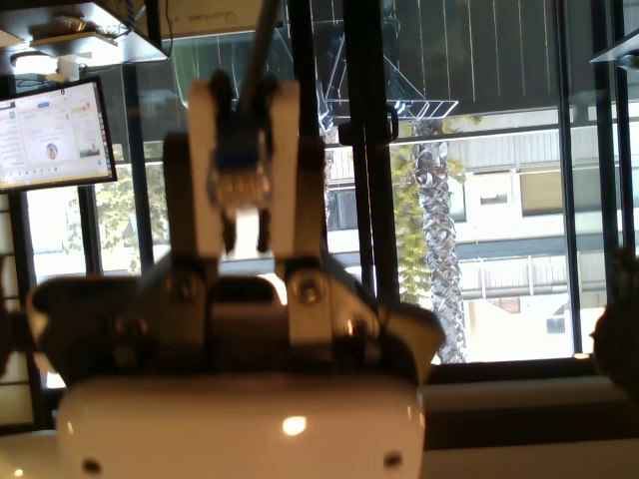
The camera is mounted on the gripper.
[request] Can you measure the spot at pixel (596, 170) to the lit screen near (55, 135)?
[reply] 78.7 inches or so.
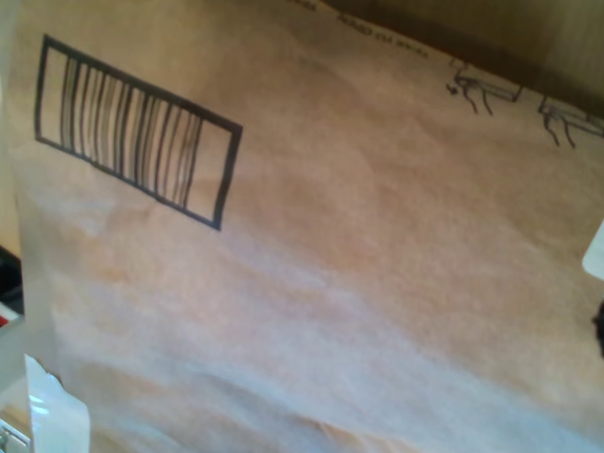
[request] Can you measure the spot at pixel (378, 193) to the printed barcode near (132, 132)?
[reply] 3.2 inches or so.
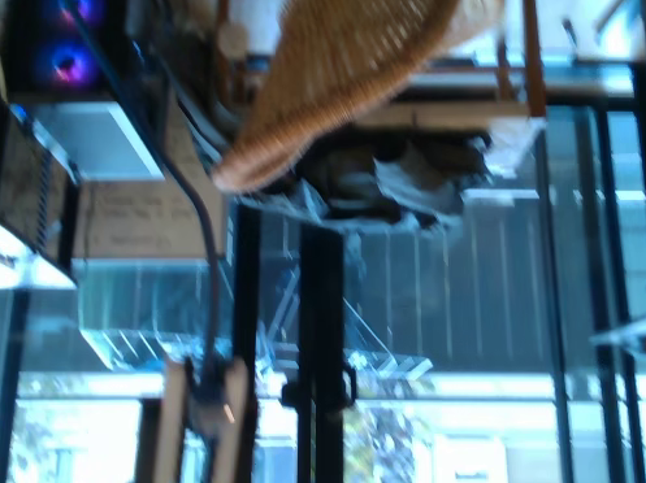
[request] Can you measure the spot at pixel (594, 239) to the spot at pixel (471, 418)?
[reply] 29.0 inches or so.
